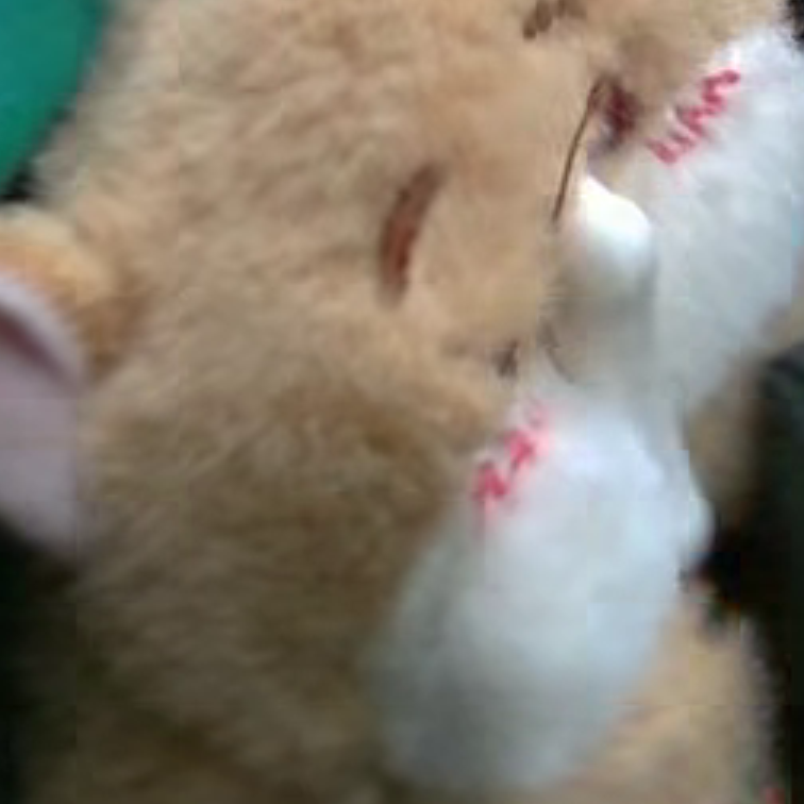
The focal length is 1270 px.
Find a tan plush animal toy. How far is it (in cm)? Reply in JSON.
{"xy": [438, 441], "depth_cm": 6.6}
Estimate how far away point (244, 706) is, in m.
0.07
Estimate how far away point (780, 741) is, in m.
0.08
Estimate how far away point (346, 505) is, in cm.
6.5
